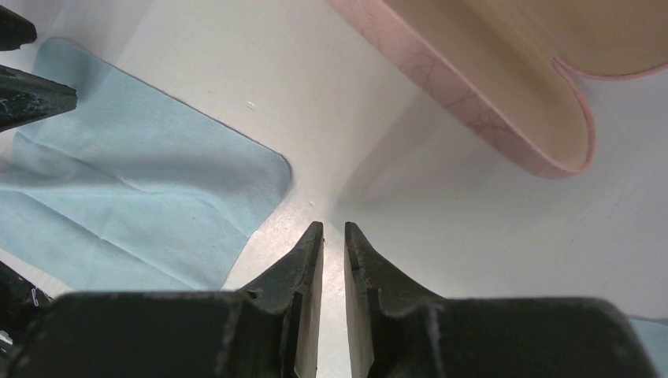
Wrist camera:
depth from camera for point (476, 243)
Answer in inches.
6.2 inches

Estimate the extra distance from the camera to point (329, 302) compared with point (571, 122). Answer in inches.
1.9 inches

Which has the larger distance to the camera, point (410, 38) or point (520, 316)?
point (410, 38)

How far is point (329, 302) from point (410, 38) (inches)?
5.1 inches

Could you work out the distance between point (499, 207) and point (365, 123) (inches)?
2.8 inches

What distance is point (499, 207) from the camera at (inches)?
6.0 inches

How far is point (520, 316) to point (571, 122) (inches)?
4.8 inches

